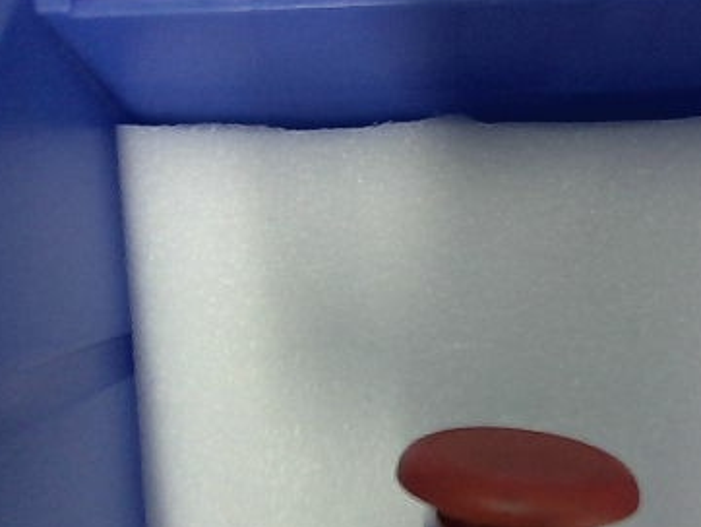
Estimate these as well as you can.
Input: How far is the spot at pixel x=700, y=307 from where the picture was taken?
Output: 22.1 cm
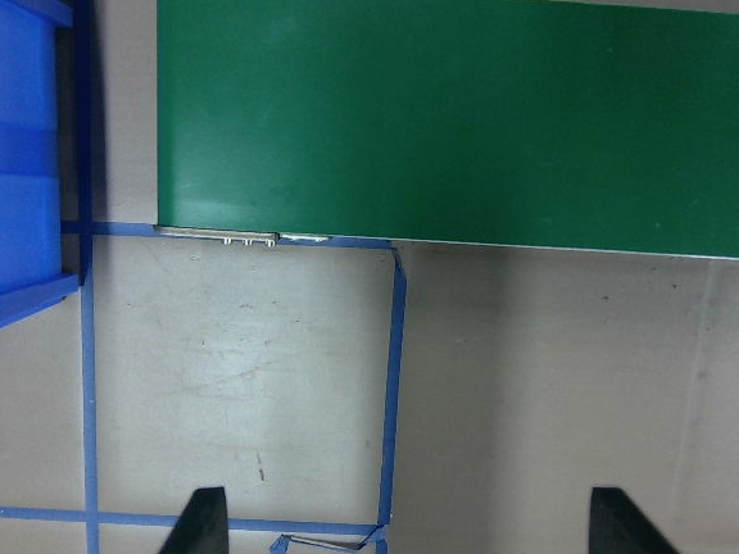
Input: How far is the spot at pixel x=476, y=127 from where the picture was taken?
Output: 37.6 cm
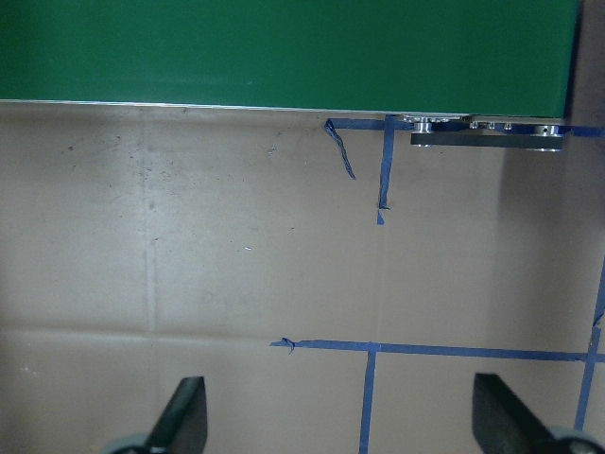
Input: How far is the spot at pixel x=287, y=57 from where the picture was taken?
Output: 36.6 cm
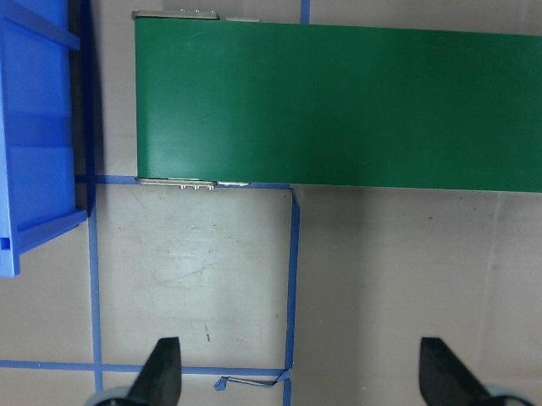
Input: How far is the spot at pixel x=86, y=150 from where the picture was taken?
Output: 45.2 cm
